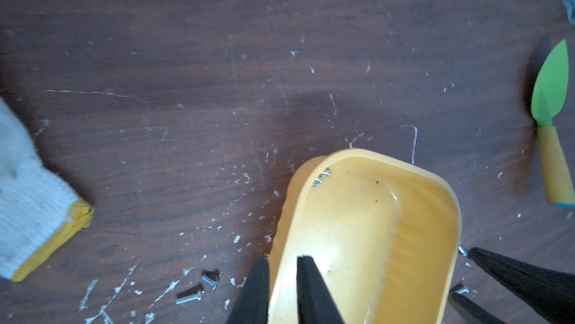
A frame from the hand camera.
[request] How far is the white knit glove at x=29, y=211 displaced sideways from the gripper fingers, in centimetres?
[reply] 18.9 cm to the left
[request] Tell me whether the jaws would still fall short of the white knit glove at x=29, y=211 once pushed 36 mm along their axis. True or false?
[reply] true
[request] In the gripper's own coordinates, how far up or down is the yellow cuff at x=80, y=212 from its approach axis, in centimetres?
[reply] 3.0 cm down
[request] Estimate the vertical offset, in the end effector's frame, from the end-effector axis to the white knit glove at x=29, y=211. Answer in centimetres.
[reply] 2.6 cm down
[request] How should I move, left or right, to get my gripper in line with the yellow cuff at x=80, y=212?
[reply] left
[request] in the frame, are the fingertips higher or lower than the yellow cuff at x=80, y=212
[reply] lower
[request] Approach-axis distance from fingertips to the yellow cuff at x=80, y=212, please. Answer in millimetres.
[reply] 63 mm
